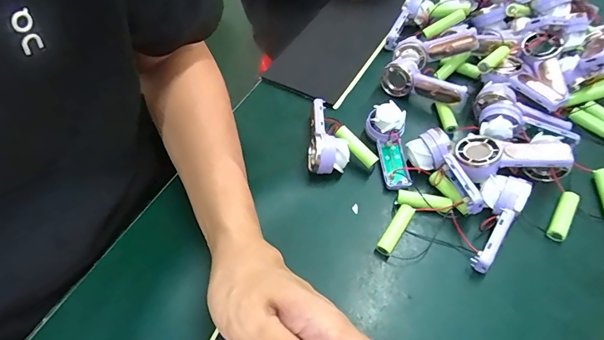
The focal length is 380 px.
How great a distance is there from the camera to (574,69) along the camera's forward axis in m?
0.43

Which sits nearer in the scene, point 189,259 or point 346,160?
point 189,259

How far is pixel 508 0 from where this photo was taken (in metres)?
0.51

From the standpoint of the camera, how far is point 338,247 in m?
0.35

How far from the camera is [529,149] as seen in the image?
359mm

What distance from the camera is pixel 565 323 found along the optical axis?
1.030ft

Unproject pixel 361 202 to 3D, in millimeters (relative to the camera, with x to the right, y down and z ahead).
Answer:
(59, 33, 380)

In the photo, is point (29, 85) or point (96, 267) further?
point (96, 267)

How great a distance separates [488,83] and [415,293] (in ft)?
0.84

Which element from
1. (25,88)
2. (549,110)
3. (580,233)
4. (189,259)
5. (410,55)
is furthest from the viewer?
(410,55)

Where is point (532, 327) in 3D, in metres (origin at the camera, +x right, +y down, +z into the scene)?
(0.187, 0.128, 0.313)

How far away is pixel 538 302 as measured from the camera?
0.32 metres

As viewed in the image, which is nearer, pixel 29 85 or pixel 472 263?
pixel 29 85

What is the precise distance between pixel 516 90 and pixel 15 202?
0.48 meters

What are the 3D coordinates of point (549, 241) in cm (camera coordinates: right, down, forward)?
(22.5, 6.5, 35.3)

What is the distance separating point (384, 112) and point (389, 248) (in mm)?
146

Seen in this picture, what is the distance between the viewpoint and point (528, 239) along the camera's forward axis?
0.35m

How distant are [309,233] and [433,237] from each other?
4.51 inches

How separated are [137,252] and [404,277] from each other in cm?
23.4

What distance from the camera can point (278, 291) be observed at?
24.3 centimetres

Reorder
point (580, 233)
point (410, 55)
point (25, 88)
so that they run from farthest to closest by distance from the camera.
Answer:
point (410, 55), point (580, 233), point (25, 88)

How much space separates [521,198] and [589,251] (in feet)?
0.26

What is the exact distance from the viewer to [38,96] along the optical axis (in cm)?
23.8
